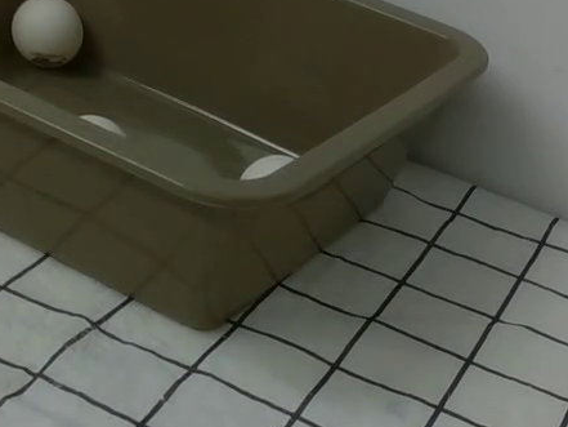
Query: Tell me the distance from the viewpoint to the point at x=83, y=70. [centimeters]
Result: I'd estimate 69.6 centimeters.
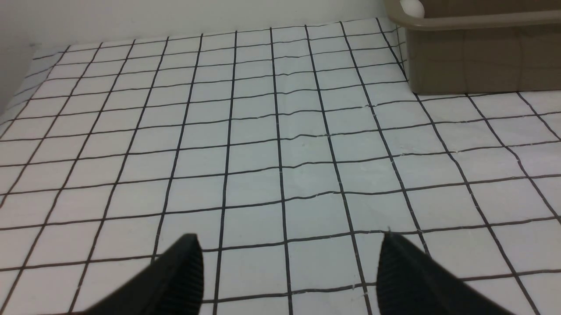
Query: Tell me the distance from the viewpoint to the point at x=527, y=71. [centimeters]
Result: I'd estimate 34.7 centimeters.
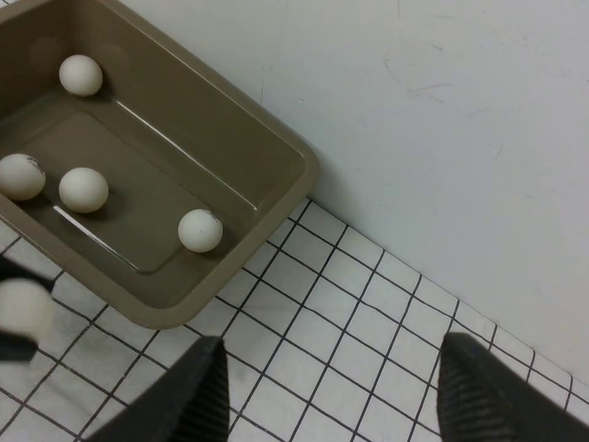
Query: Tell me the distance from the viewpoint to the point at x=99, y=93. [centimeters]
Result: I'd estimate 59.2 centimeters.
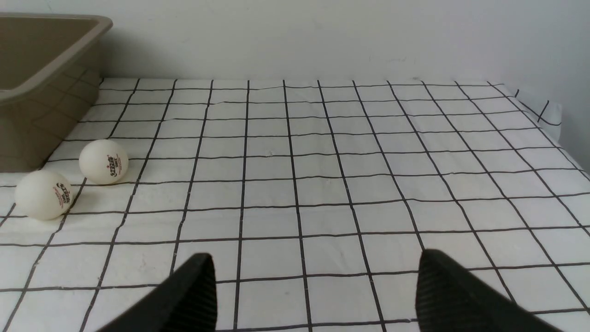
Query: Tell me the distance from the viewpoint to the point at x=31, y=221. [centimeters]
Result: I'd estimate 34.0 centimeters.
